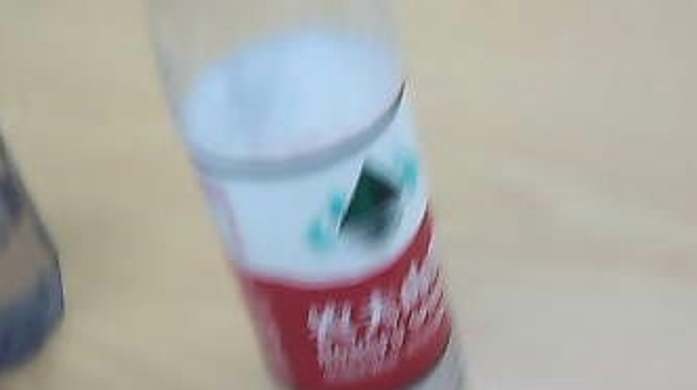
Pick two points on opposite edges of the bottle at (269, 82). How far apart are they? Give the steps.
Physical size ~ 5.7 cm
Endpoints: (174, 106), (396, 51)
Size in the image = sqrt((396 - 174)**2 + (106 - 51)**2) = 229 px
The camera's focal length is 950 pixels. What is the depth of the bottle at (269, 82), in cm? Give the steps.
Distance = focal length * physical size / size in the image = 950 * 5.7 / 229 = 23.6 cm
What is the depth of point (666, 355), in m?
0.311
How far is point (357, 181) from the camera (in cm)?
23.8
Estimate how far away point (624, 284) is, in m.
0.338
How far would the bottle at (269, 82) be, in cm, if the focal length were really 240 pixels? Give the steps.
Distance = focal length * physical size / size in the image = 240 * 5.7 / 229 = 6.0 cm
